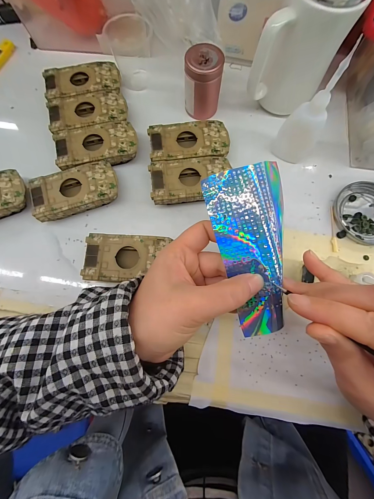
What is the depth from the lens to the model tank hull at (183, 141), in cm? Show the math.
Opposite edges: (150, 143), (229, 137)
True size across the view ~ 10.0 cm
Size in pixels = sqrt((229 - 150)**2 + (143 - 137)**2) = 79 px
Focal length ~ 220 px
Depth = focal length * true size / size in pixels = 220 * 10.0 / 79 = 27.8 cm
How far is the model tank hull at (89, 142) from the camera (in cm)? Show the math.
Opposite edges: (55, 150), (137, 141)
True size across the view ~ 10.3 cm
Size in pixels = sqrt((137 - 55)**2 + (150 - 141)**2) = 82 px
Depth = focal length * true size / size in pixels = 220 * 10.3 / 82 = 27.6 cm
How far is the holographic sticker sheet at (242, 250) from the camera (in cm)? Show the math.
Opposite edges: (237, 168), (278, 331)
True size across the view ~ 13.1 cm
Size in pixels = sqrt((278 - 237)**2 + (331 - 168)**2) = 168 px
Depth = focal length * true size / size in pixels = 220 * 13.1 / 168 = 17.2 cm
